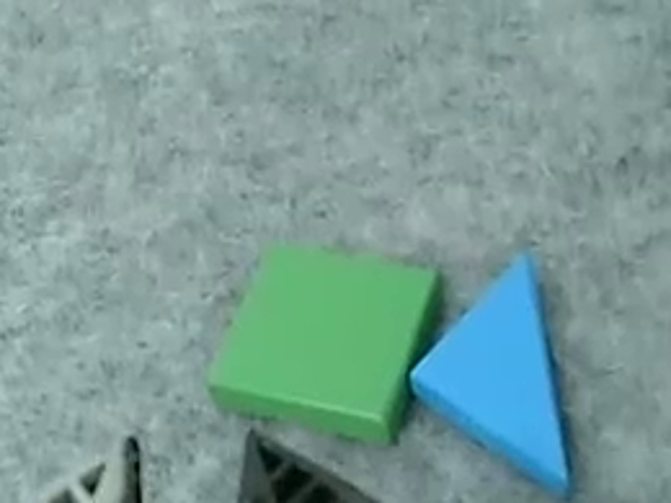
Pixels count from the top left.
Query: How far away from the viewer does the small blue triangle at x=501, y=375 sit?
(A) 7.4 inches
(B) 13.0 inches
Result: A
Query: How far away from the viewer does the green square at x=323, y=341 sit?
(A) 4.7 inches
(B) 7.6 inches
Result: B
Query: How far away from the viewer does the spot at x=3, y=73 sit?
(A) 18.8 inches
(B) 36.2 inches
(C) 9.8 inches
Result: C
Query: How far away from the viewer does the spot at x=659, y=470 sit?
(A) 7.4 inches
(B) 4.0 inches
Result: A
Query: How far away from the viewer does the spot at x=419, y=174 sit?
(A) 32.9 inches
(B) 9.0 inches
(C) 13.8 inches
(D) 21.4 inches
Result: B
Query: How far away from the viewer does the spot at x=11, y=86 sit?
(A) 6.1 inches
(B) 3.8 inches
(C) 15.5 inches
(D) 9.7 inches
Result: D
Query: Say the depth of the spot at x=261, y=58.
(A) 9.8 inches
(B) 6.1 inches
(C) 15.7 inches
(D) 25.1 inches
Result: A
